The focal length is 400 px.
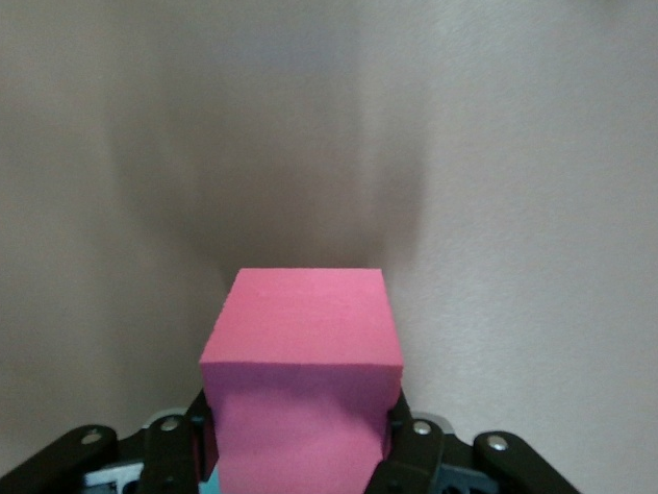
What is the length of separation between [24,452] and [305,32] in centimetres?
29.6

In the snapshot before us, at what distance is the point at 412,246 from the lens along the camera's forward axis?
190 millimetres

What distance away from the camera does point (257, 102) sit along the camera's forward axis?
182mm

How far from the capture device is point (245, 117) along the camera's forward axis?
0.604 feet

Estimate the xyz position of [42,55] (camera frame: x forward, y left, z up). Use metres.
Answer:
(0.188, 0.134, 0.089)

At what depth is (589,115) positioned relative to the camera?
167mm

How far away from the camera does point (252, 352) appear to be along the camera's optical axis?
11.7 centimetres

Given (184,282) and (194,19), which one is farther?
(184,282)

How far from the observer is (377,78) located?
0.569ft

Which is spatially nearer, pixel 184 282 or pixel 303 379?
pixel 303 379

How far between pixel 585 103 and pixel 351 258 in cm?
12.0

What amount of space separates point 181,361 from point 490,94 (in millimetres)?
203

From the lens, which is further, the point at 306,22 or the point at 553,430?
the point at 553,430

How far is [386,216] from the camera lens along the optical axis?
0.19 m

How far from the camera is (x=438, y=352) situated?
0.20 metres

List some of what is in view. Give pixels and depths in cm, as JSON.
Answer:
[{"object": "red block", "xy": [302, 381], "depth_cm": 11.6}]

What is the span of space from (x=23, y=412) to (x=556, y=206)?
31.7cm

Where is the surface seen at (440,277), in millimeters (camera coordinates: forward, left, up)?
(192, -53, -15)
